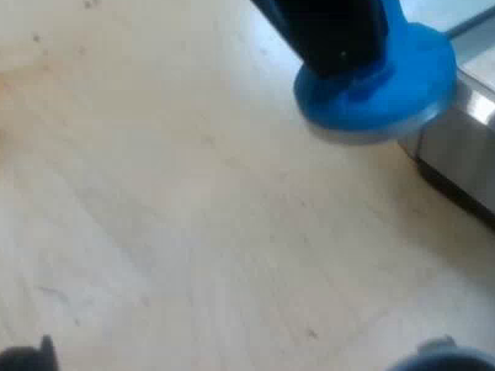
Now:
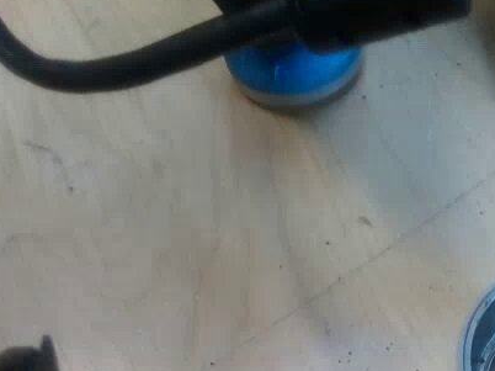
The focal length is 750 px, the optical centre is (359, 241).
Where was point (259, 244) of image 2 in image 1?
[229, 357]
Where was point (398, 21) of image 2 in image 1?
moved
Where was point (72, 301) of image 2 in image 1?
out of view
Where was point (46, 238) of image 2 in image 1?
[57, 362]
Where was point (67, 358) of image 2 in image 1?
out of view
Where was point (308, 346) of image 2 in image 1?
out of view
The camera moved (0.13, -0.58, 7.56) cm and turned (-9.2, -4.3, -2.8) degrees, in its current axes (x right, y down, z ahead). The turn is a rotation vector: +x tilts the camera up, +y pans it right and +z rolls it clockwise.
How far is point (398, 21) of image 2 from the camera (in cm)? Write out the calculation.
Match in image 1: it moved, so can't triangulate
Depth ≈ 13.2 cm
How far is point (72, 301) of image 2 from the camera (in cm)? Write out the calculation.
Match in image 1: out of view, so can't triangulate
Depth ≈ 23.5 cm
